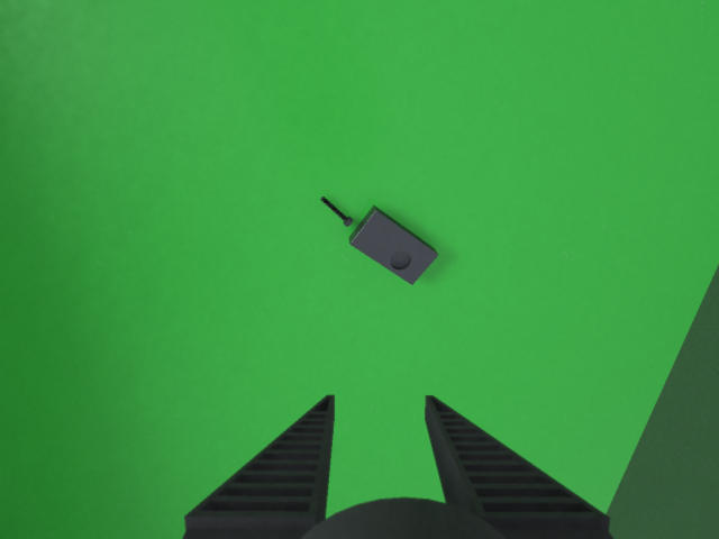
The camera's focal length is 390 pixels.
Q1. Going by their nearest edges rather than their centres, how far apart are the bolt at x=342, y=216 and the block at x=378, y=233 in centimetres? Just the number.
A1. 1.0

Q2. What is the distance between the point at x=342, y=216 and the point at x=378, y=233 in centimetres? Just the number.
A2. 4.4

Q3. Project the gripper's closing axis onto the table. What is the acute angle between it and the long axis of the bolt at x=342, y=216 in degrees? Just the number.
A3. 44

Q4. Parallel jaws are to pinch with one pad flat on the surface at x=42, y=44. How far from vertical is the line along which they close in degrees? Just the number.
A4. 0

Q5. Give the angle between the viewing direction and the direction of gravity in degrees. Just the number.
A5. 26

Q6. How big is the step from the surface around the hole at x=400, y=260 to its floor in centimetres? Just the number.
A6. 0.7

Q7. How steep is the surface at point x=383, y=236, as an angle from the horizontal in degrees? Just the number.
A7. 0

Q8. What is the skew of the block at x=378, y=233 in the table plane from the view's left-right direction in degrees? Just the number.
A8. 37

